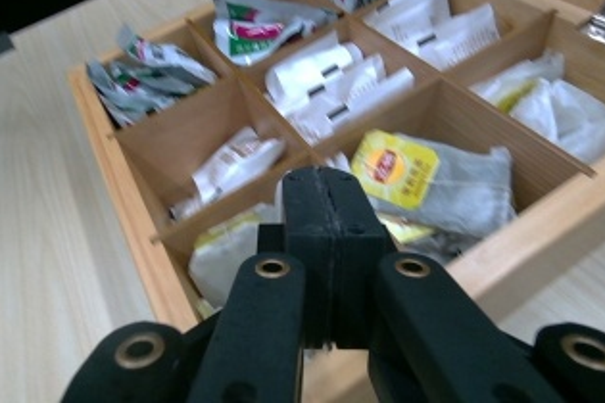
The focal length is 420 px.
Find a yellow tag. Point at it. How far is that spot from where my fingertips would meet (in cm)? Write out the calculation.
Where the fingertips would meet: at (312, 196), depth ≈ 11.2 cm
Yellow tag: at (394, 164), depth ≈ 17.3 cm
Ahead = object depth − fingertip depth = 17.3 − 11.2 = 6.1 cm
Right of the fingertips ≈ 3.9 cm
Down from the fingertips ≈ -1.0 cm
Straight-line distance = √(ahead² + right² + down²) = √(6.1² + 3.9² + (-1.0)²) = 7.3 cm
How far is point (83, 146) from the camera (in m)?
0.32
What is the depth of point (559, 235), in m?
0.13
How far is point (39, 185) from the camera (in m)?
0.30
